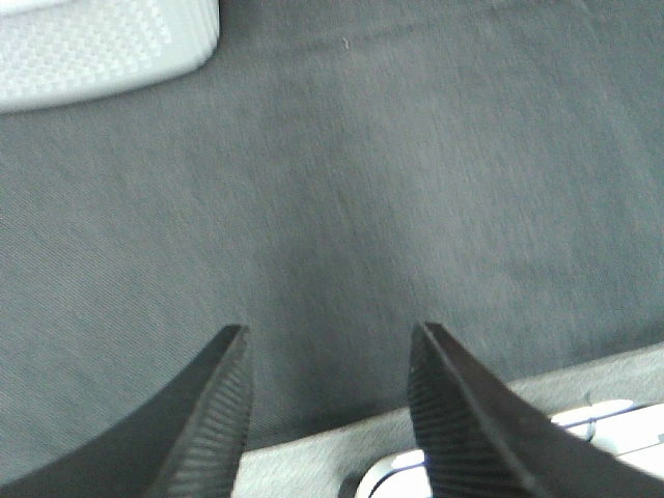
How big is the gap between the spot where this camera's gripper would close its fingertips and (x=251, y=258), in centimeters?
18.1

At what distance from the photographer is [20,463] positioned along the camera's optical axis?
0.859 ft

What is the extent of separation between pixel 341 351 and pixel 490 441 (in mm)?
210

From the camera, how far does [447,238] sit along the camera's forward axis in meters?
0.305

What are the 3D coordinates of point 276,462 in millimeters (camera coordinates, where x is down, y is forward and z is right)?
(117, 255, -27)

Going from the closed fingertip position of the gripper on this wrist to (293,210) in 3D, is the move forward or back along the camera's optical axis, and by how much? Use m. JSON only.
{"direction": "forward", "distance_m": 0.184}

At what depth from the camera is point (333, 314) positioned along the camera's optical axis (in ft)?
0.948

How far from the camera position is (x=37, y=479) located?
6.2cm

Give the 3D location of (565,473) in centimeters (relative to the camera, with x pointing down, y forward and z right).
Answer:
(3.1, 6.4, 2.9)

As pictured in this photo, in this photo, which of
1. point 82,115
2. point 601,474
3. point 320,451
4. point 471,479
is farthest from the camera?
point 82,115

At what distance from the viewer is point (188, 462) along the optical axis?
0.078 m

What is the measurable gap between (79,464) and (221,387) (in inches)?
1.31

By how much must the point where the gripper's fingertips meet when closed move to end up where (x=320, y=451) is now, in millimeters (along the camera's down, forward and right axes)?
(81, 137, -5)

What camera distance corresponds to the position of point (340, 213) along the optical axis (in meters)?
0.306

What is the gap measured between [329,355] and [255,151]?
0.129 m

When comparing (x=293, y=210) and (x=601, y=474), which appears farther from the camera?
(x=293, y=210)

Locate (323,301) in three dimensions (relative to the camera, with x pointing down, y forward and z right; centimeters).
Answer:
(4.3, 29.1, -0.4)

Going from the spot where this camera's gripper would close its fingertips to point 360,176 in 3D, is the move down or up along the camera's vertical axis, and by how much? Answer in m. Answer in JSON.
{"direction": "up", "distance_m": 0.062}

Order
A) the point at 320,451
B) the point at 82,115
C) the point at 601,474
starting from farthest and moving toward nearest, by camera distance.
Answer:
the point at 82,115, the point at 320,451, the point at 601,474

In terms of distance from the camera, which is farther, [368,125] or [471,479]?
[368,125]

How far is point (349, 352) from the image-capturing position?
0.931 ft

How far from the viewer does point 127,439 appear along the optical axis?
7.2cm

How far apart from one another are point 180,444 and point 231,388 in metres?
0.031

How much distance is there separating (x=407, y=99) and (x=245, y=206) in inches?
4.89

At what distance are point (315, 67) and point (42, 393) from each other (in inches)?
9.61

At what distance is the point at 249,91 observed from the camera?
323mm

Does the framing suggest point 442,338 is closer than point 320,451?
Yes
